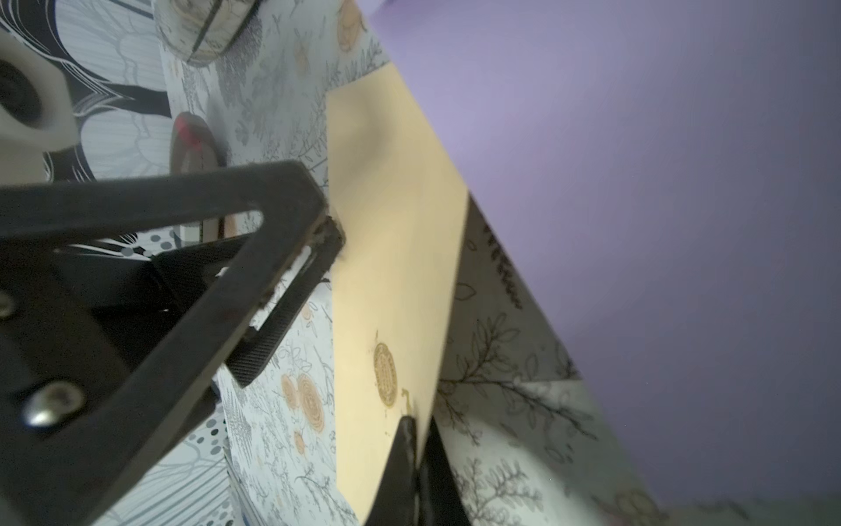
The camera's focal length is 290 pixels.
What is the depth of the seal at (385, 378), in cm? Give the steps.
Actual size ≈ 2.8 cm
Edges: (380, 343), (390, 407)
Size in the image = √((390 - 380)² + (407 - 343)²) = 65 px
Depth = focal length × actual size / size in the image = 290 × 2.8 / 65 = 12.5 cm
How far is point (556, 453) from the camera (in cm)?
8.3
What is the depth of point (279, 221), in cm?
7.4
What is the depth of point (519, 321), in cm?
8.4
